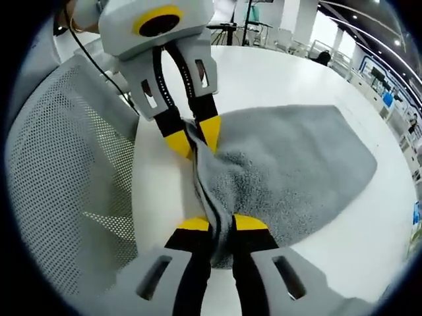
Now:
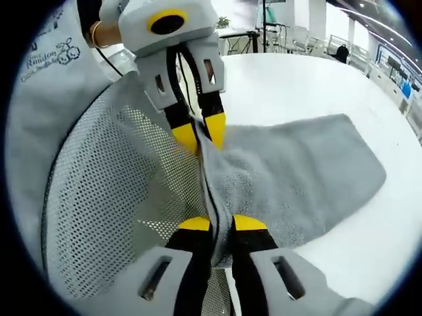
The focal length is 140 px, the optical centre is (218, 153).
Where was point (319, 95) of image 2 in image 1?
[287, 85]
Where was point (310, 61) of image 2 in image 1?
[286, 57]
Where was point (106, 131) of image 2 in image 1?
[44, 113]
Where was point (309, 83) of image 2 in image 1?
[277, 74]
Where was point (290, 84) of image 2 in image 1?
[254, 72]
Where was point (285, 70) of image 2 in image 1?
[253, 61]
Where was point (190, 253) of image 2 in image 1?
on the gripper
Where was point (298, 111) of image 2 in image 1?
[256, 97]
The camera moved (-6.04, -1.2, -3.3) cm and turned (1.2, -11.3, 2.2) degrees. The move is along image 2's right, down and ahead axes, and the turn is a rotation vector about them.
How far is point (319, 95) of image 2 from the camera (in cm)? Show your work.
Same point in image 1: (287, 85)
Lens distortion: too large to triangulate
Depth ≈ 29.1 cm
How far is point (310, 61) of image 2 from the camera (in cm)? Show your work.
Same point in image 1: (286, 57)
Lens distortion: too large to triangulate
Depth ≈ 48.4 cm
